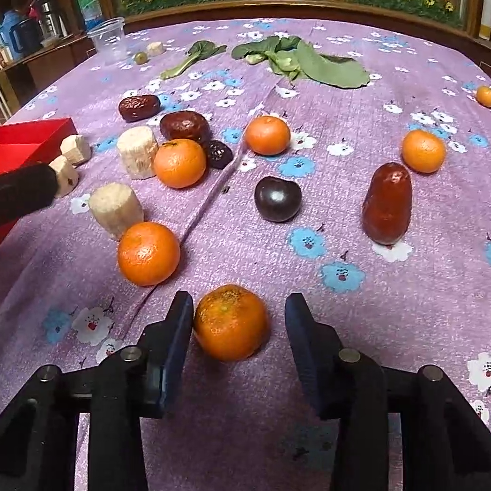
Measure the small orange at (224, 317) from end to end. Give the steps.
Real size ≈ 3.2 cm
Edge pixels: (203, 296), (257, 349)
Apparent size = √((257 − 203)² + (349 − 296)²) = 76 px
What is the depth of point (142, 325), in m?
0.136
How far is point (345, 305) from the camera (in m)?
0.134
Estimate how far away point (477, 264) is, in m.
0.135
